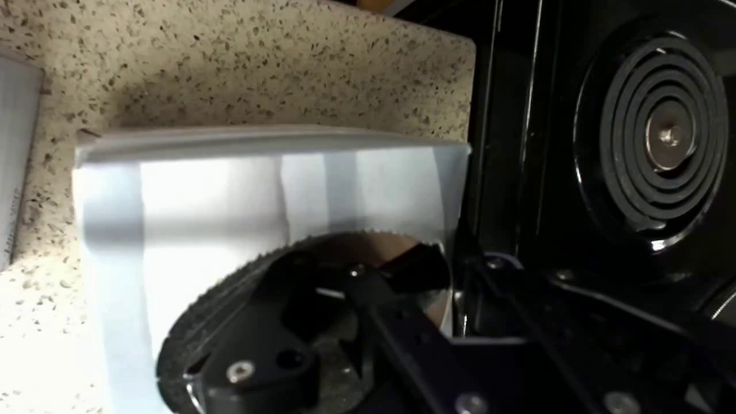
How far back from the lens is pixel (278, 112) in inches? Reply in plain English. Along the camera's viewing axis, pixel (278, 112) is 10.4 inches out.
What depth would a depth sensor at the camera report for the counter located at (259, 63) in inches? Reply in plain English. Relative to the camera, the counter located at (259, 63) sits at a depth of 10.1 inches.
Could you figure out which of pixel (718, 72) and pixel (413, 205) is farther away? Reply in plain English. Between pixel (718, 72) and pixel (413, 205), the one lying at greater depth is pixel (718, 72).
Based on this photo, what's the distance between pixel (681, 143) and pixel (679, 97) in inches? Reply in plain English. The distance of pixel (681, 143) from pixel (679, 97) is about 1.4 inches.
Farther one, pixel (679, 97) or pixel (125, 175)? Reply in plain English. Comparing how far pixel (679, 97) and pixel (125, 175) are from the camera, the farther is pixel (679, 97).
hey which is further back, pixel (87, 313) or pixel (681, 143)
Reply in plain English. Of the pair pixel (87, 313) and pixel (681, 143), the one farther out is pixel (681, 143).
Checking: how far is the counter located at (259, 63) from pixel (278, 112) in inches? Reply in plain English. The distance from the counter located at (259, 63) to pixel (278, 112) is 1.2 inches.
